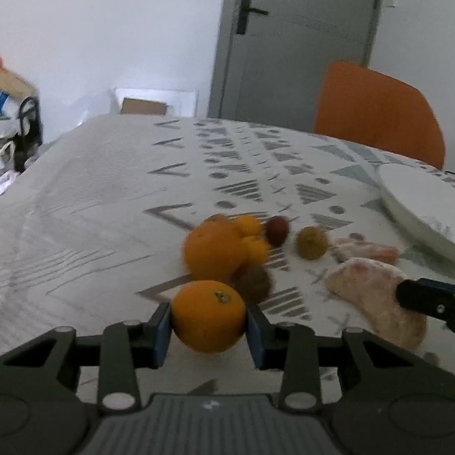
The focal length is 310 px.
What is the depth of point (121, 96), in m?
1.53
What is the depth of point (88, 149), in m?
0.36
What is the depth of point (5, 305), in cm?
16.7
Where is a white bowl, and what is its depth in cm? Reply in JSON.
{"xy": [437, 213], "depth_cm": 34.6}
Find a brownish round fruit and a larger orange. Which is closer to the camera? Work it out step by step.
Brownish round fruit: at (312, 239), depth ≈ 23.9 cm
Larger orange: at (207, 311), depth ≈ 13.4 cm
Compare the depths: 13.4 < 23.9
Answer: larger orange
